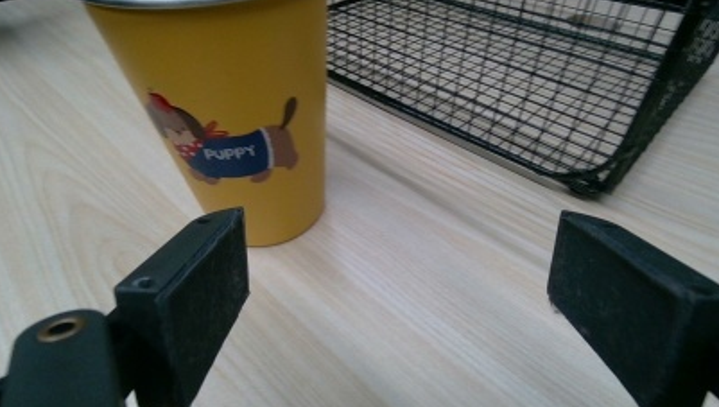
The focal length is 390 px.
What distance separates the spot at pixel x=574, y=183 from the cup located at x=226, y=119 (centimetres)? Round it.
Roughly 17 centimetres in a straight line.
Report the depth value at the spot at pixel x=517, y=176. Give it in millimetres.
Approximately 218 millimetres.
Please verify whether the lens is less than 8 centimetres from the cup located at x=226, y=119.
no
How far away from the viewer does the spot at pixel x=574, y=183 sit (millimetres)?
Roughly 204 millimetres from the viewpoint.
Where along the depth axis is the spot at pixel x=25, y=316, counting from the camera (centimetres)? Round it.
Its depth is about 16 centimetres.
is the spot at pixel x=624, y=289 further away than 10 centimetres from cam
no
